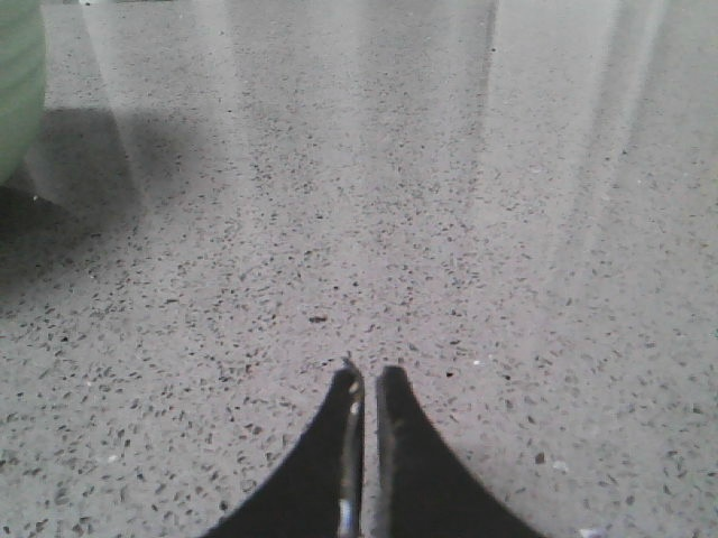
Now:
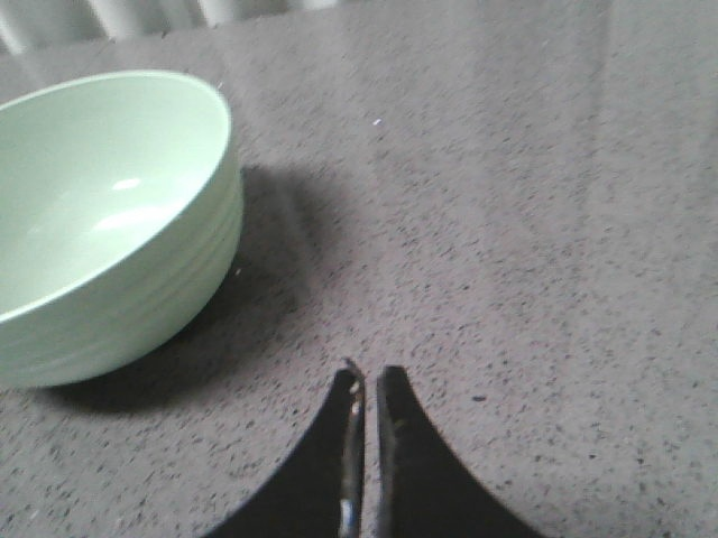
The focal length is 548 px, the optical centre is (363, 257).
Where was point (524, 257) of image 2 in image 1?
[389, 192]
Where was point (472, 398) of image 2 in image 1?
[309, 321]
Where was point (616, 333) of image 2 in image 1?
[484, 259]
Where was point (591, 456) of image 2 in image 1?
[448, 377]
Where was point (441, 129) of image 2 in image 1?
[315, 91]
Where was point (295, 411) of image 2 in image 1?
[64, 338]
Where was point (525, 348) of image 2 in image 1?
[380, 272]
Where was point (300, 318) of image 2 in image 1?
[102, 242]
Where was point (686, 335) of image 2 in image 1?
[559, 261]
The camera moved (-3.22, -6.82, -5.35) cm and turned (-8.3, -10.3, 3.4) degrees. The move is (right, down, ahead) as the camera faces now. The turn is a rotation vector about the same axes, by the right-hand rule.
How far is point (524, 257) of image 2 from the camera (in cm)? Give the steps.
In image 1: (389, 192)
Lens distortion: small
With the camera's turn undone = (389, 192) rotated by (8.3, 10.3, -3.4) degrees = (485, 102)
Shift in y = 102 - 257 = -155 px
Pixels from centre = 102 - 257 = -155 px
Depth = (focal length · move down - pixels from centre · move ahead) / shift = (548 · (-6.82) - (-155) · (-5.35)) / (-155) = (-3737.36 - 829.25) / (-155) = -4566.61 / (-155) = 29.5 cm
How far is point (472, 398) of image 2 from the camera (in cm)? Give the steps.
In image 1: (309, 321)
Lens distortion: small
With the camera's turn undone = (309, 321) rotated by (8.3, 10.3, -3.4) degrees = (409, 241)
Shift in y = 241 - 398 = -157 px
Pixels from centre = 241 - 257 = -16 px
Depth = (focal length · move down - pixels from centre · move ahead) / shift = (548 · (-6.82) - (-16) · (-5.35)) / (-157) = (-3737.36 - 85.6) / (-157) = -3822.96 / (-157) = 24.4 cm
